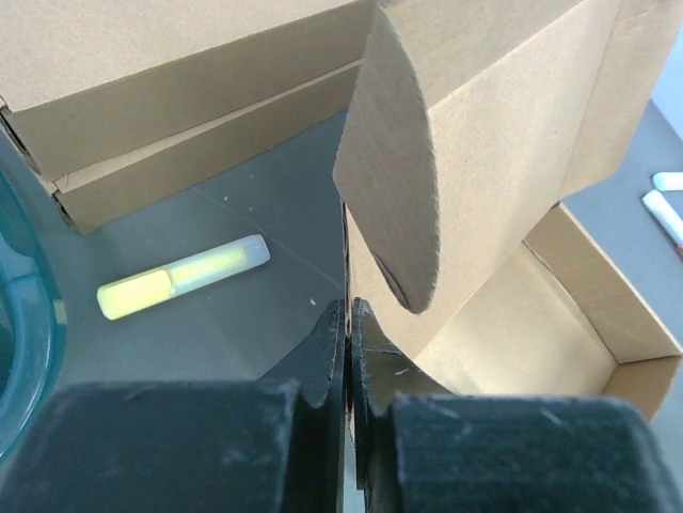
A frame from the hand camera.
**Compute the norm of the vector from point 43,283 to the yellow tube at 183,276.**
3.8 inches.

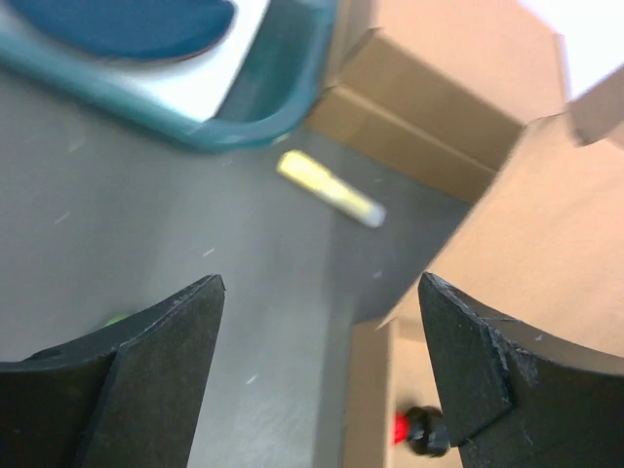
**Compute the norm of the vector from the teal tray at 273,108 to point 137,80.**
3.9 inches.

